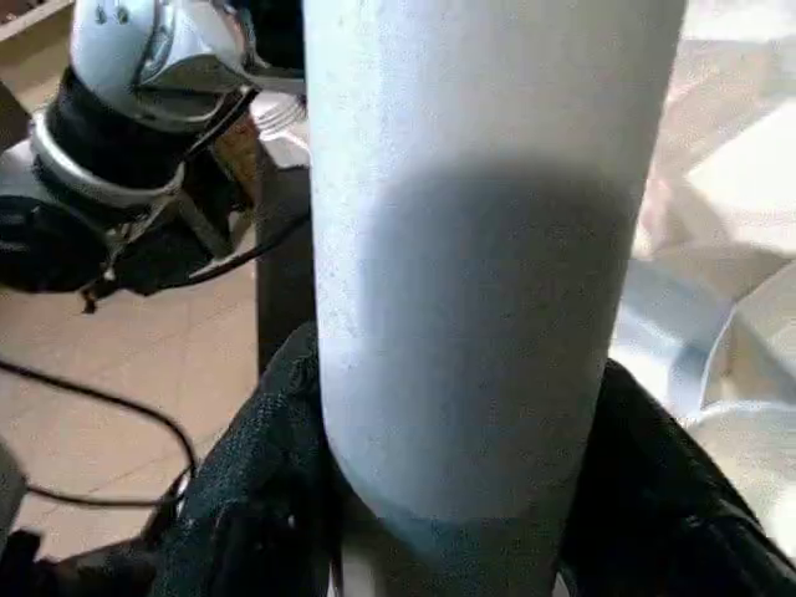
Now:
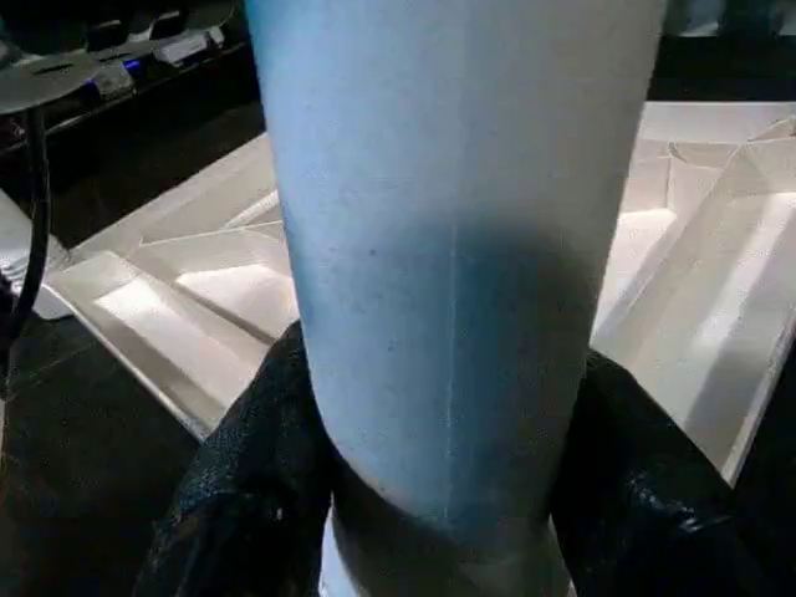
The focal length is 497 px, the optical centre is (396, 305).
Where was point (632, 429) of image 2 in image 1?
on the gripper
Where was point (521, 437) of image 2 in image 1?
on the gripper
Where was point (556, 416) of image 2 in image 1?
on the gripper
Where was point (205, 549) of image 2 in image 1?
on the gripper
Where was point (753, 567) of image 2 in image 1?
on the gripper
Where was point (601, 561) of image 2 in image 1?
on the gripper
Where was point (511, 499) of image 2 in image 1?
on the gripper
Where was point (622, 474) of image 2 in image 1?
on the gripper
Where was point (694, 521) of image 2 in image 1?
on the gripper
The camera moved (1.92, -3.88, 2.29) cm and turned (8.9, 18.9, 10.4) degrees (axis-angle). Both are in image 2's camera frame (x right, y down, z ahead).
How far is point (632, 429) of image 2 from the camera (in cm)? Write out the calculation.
Match in image 1: it moves with the camera, so can't triangulate
Depth ≈ 6.9 cm
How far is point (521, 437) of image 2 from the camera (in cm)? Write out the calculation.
Match in image 1: it moves with the camera, so can't triangulate
Depth ≈ 6.5 cm
